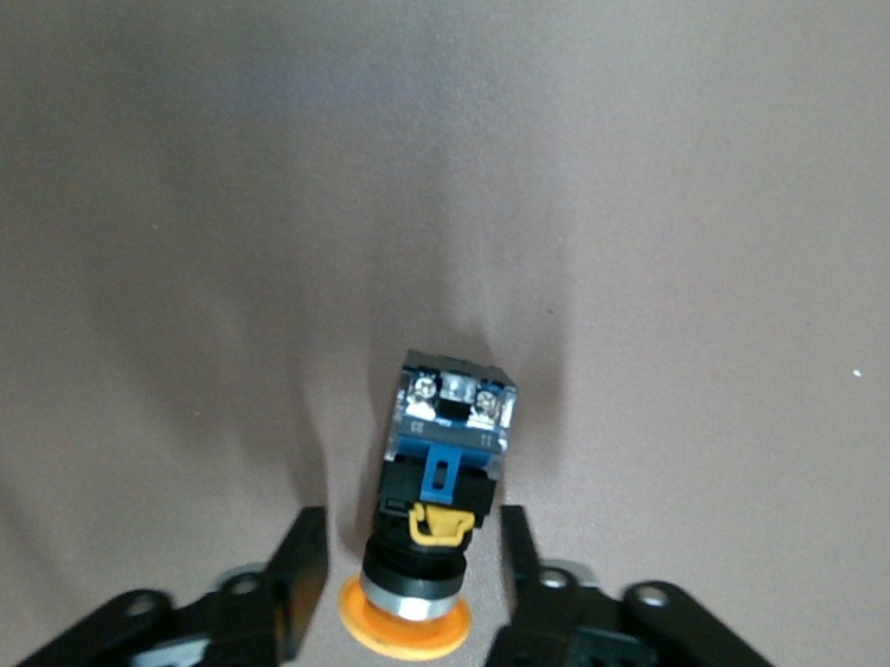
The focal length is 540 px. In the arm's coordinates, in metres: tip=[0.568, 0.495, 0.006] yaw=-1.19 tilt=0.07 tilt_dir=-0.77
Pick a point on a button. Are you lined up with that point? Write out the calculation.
Button: pixel (442, 473)
Spot straight below the gripper: (412, 531)
Error right in the picture: about 0.008 m
Error up in the picture: about 0.028 m
Picture right, in the arm's axes = (cos(yaw), sin(yaw)) = (cos(-1.19), sin(-1.19)) = (0.372, -0.928)
Picture up, in the arm's axes = (-sin(yaw), cos(yaw)) = (0.928, 0.372)
Move = error right * picture right + error up * picture up = 0.008 * (0.372, -0.928) + 0.028 * (0.928, 0.372) = (0.029, 0.003) m
Goal = tip + move = (0.568, 0.495) + (0.029, 0.003) = (0.597, 0.498) m
Distance to move = sqrt(0.029^2 + 0.003^2) = 0.029 m
Lined up (within 0.02 m)? 0.029 >= 0.02, so no
